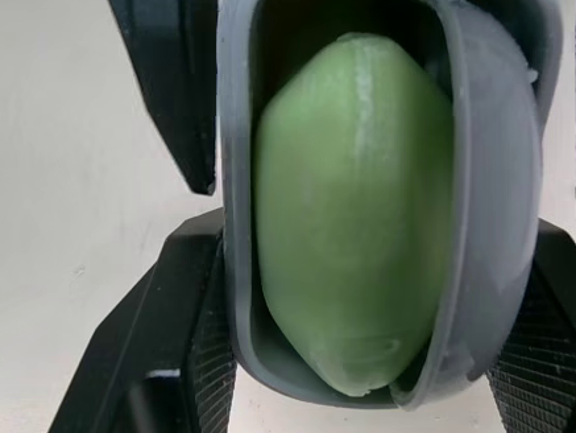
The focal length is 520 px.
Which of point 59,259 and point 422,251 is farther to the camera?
point 59,259

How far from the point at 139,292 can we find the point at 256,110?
1.09 inches

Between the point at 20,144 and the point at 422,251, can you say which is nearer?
the point at 422,251

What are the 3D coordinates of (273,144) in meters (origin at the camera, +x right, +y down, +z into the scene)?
(-0.002, -0.009, 0.061)

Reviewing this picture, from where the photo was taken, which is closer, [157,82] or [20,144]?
[157,82]

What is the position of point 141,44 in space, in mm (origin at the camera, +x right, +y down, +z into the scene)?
(-18, -21, 63)

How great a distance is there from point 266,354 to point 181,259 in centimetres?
1.8

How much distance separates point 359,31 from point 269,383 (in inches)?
1.98

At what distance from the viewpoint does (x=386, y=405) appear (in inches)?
2.95

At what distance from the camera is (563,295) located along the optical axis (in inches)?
2.50

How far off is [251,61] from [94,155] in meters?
0.092

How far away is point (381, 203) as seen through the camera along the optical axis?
55 mm

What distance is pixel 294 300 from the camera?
6.3cm

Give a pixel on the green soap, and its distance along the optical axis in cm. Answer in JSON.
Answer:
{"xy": [352, 206], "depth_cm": 5.5}

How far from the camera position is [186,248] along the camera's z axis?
0.072 metres

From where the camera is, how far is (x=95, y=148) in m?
0.142

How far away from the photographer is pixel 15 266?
0.466 ft

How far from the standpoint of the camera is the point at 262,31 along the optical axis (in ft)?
0.210
